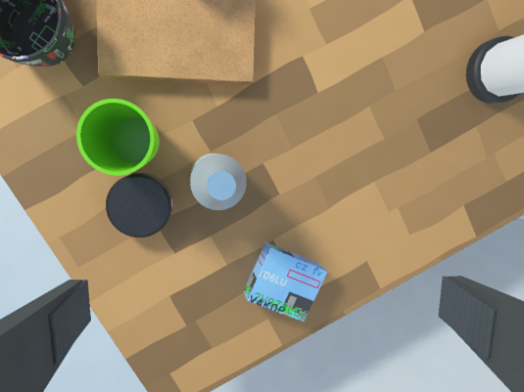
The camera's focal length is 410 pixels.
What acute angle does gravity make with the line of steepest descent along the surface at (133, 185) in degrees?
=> 90 deg.
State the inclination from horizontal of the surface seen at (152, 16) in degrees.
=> 0 deg.
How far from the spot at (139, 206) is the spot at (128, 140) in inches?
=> 3.7 inches.
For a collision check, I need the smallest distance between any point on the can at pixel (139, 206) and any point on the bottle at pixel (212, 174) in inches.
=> 1.3 inches.
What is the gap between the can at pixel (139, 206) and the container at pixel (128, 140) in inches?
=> 0.3 inches.
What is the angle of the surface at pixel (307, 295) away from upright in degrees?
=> 90 deg.
